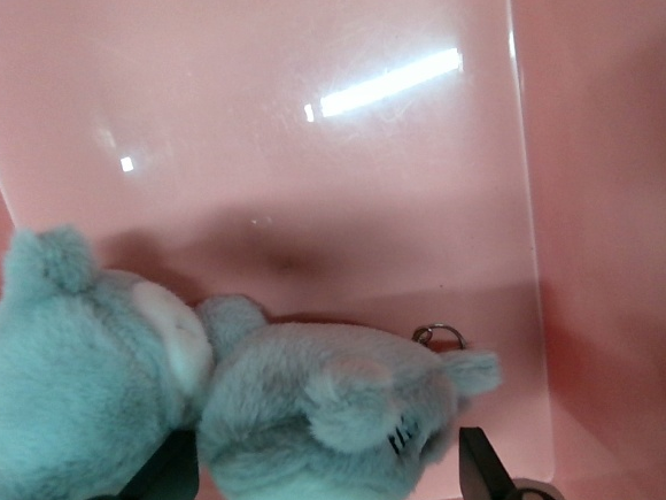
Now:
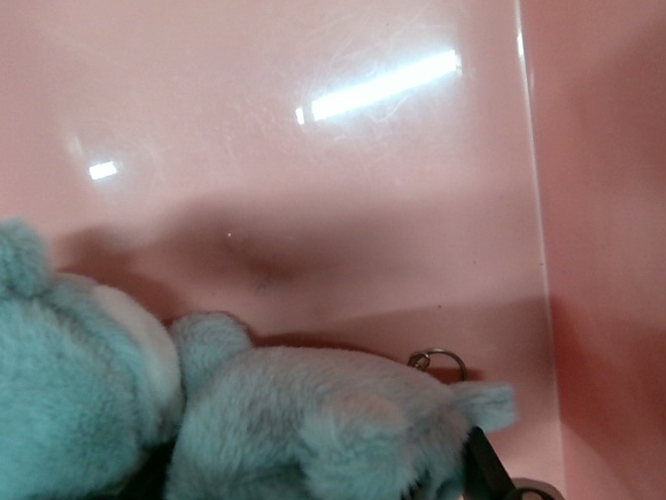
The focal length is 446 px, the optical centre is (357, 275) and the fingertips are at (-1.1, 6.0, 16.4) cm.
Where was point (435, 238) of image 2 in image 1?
[437, 226]
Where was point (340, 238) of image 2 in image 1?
[351, 227]
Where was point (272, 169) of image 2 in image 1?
[294, 163]
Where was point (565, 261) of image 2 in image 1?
[552, 249]
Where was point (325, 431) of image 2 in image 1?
[324, 386]
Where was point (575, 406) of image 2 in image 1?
[563, 380]
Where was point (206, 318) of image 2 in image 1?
[226, 300]
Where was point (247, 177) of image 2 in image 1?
[271, 170]
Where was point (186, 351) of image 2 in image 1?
[210, 328]
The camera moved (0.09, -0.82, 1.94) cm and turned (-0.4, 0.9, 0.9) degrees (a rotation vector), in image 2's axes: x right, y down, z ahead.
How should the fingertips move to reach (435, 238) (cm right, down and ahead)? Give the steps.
Same point in image 1: (437, 226)
Lens distortion: small
Corrected for the turn = (437, 226) rotated by (0.4, -0.9, -0.9) degrees = (429, 222)
Disparity in y = 222 − 238 = -16 px
Pixels from centre = 222 − 275 = -53 px
Depth = (focal length × move down − pixels from centre × move ahead) / disparity = (446 × (-0.82) − (-53) × 1.94) / (-16) = (-365.72 − (-102.82)) / (-16) = -262.9 / (-16) = 16.4 cm
Right of the camera = (x − centre x) × depth / focal length = (435 − 357) × 16.4 / 446 = 2.9 cm
Down from the camera = (y − centre y) × depth / focal length = (238 − 275) × 16.4 / 446 = -1.4 cm
Offset = (right, down, depth) − fingertips = (2.9, -1.4, 16.4) − (-1.1, 6.0, 16.4) = (4.0, -7.4, 0.0) cm
Would the fingertips close on that exact spot? no
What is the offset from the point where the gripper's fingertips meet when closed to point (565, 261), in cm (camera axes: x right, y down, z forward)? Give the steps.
Same point in image 1: (552, 249)
Lens distortion: small
Corrected for the turn = (552, 249) rotated by (0.4, -0.9, -0.9) degrees = (543, 243)
Disparity in x = 543 − 565 = -22 px
Pixels from centre = 543 − 357 = 186 px
Depth = (focal length × move right − pixels from centre × move ahead) / disparity = (446 × 0.09 − 186 × 1.94) / (-22) = (40.14 − 360.84) / (-22) = -320.7 / (-22) = 14.6 cm
Right of the camera = (x − centre x) × depth / focal length = (565 − 357) × 14.6 / 446 = 6.8 cm
Down from the camera = (y − centre y) × depth / focal length = (261 − 275) × 14.6 / 446 = -0.5 cm
Offset = (right, down, depth) − fingertips = (6.8, -0.5, 14.6) − (-1.1, 6.0, 16.4) = (7.9, -6.5, -1.8) cm
Would the fingertips close on that exact spot? no
